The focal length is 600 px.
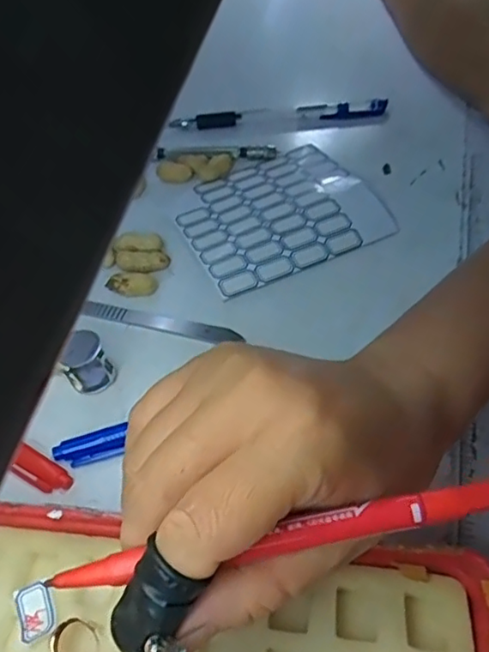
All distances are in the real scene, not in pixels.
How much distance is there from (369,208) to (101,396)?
200 mm

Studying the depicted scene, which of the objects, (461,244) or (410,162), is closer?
(461,244)

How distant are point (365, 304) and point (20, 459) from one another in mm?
203

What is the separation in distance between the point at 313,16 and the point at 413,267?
39.9 cm

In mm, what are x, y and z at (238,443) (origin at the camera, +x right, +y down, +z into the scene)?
(-2, 32, 161)

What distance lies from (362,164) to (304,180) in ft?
0.142

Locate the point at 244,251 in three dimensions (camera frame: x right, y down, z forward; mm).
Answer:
(0, -44, 360)

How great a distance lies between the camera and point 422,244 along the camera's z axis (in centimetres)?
36.8

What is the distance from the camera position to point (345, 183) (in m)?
0.394

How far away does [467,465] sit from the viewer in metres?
0.273

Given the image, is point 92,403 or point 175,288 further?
point 175,288

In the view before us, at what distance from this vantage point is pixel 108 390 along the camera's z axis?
12.36 inches

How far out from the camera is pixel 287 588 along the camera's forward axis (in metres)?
0.165

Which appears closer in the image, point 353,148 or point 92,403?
point 92,403

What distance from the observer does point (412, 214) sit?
0.382 meters

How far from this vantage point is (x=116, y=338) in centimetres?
33.4

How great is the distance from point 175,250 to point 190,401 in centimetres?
20.2

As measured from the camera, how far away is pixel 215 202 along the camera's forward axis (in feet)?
1.298

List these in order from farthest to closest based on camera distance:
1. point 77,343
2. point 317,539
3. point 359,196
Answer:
point 359,196
point 77,343
point 317,539

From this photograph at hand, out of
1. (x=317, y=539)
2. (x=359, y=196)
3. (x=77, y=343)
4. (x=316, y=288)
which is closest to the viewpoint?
(x=317, y=539)

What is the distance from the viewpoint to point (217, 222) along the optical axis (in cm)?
38.2

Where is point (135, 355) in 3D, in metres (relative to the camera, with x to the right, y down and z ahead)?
(-0.060, 0.017, 0.328)

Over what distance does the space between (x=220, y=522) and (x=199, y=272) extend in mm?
226
